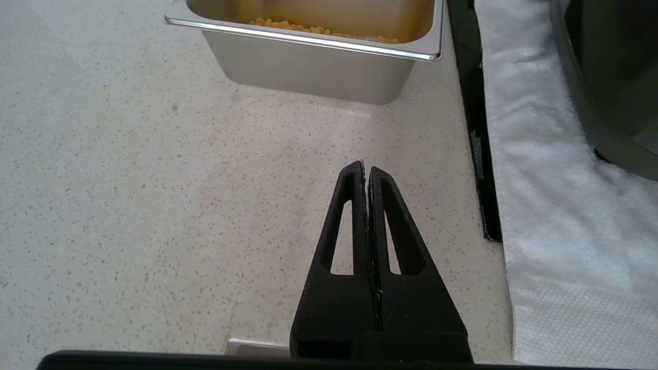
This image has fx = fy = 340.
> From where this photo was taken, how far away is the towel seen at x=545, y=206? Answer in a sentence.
Along the camera's viewing axis, the towel seen at x=545, y=206 is 27.4 centimetres out.
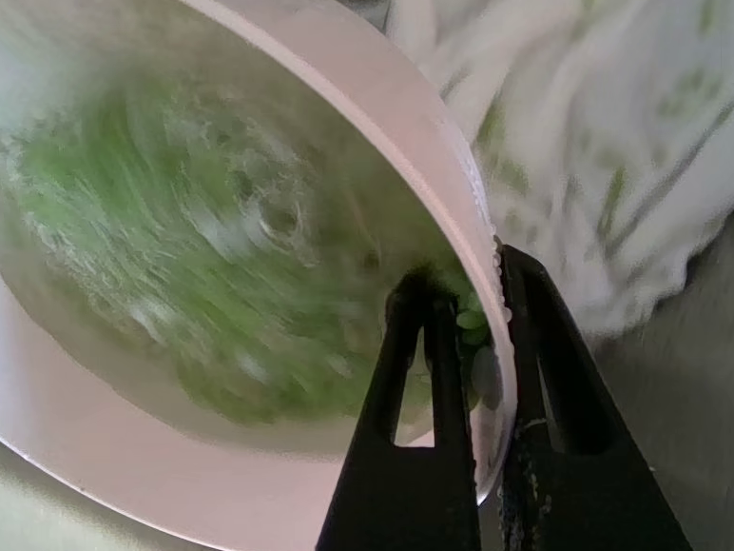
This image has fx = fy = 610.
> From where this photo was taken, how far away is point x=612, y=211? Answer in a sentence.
Along the camera's viewing axis, point x=612, y=211 is 32.3 centimetres out.
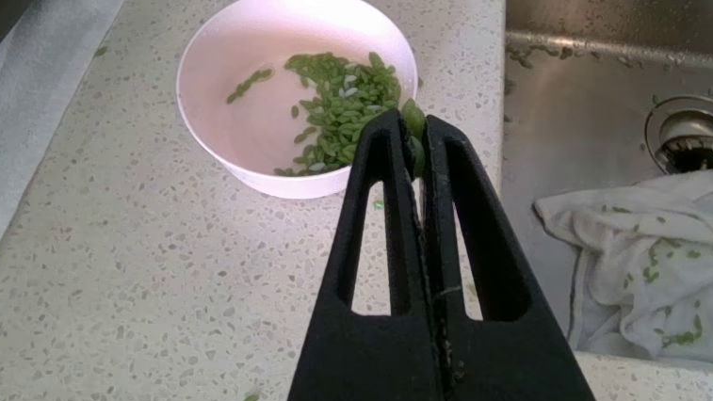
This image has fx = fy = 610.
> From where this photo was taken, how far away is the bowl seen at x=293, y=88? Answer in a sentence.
Along the camera's viewing axis, the bowl seen at x=293, y=88 is 33.3 centimetres out.
